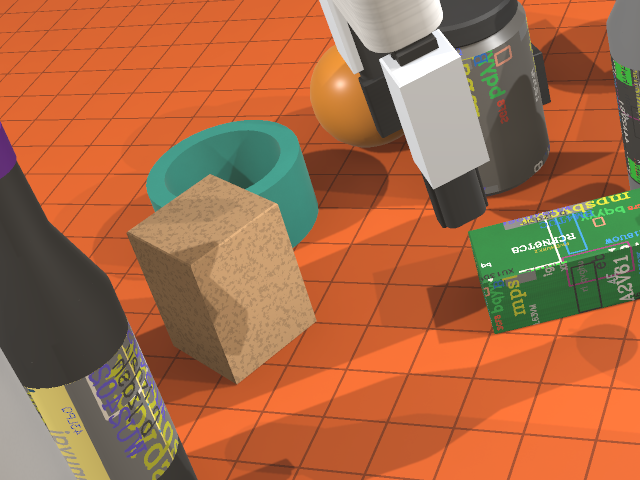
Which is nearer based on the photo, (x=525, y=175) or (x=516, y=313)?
(x=516, y=313)

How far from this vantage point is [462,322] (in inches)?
29.40

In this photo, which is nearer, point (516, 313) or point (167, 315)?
point (516, 313)

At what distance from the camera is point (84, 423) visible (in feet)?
2.022

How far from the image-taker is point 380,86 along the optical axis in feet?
2.050

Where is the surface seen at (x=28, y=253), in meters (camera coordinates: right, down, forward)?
(-0.125, 0.006, 0.580)

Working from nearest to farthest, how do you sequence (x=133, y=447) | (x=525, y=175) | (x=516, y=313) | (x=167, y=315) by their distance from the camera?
(x=133, y=447), (x=516, y=313), (x=167, y=315), (x=525, y=175)

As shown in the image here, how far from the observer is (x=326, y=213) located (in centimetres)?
86.5

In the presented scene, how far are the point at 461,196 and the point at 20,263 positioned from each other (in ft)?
0.628

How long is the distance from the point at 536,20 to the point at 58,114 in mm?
378

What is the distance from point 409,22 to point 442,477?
24.8cm

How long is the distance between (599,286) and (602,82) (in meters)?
0.233

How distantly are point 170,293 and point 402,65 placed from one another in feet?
0.894

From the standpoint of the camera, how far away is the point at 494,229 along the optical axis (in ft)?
2.441

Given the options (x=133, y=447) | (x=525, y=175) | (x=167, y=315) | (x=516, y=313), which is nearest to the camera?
(x=133, y=447)

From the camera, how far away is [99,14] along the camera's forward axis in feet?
3.953

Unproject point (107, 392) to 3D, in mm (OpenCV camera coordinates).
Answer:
(-96, 69, 613)

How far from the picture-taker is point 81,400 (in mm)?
609

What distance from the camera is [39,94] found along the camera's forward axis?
3.632 feet

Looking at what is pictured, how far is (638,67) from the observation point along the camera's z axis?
0.726 m

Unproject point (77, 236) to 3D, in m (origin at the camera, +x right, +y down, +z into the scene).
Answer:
(-0.164, -0.002, 0.919)

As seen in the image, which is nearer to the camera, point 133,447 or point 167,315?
point 133,447

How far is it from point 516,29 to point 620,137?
0.116 meters
